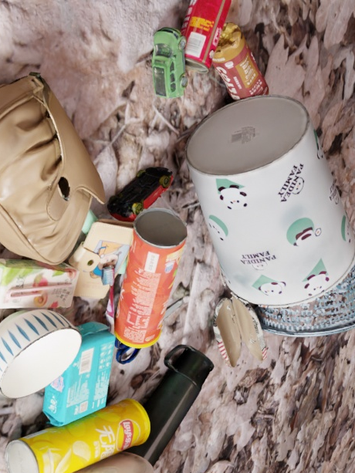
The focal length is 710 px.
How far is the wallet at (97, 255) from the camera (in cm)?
92.3
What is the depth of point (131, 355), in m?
1.106
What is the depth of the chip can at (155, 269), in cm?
95.0
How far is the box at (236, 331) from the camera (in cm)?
127.8
